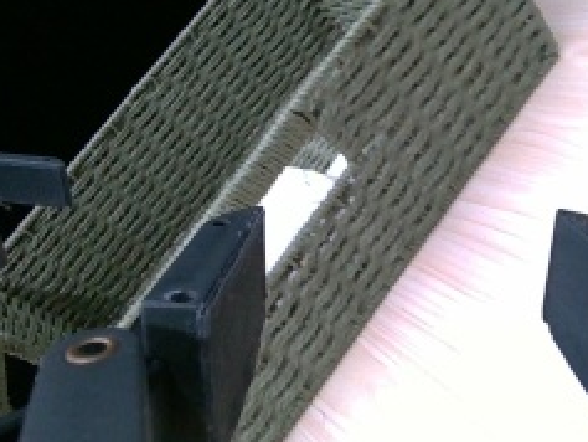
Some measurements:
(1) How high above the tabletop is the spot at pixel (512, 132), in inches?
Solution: It's 0.0 inches up.
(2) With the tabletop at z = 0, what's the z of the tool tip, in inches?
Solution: The tips are 6.2 inches up.
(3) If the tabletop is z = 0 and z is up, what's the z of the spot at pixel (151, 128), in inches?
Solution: Its height is 3.4 inches.
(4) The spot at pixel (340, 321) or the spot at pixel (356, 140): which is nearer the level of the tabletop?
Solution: The spot at pixel (340, 321) is lower.
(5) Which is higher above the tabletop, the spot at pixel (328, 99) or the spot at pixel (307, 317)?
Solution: It's the spot at pixel (328, 99).
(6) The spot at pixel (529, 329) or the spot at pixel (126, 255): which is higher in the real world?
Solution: The spot at pixel (126, 255) is higher.
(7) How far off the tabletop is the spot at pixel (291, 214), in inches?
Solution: Its height is 0.9 inches.
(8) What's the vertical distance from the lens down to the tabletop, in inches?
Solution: It's 9.3 inches up.
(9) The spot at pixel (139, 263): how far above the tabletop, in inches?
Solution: Its height is 0.7 inches.
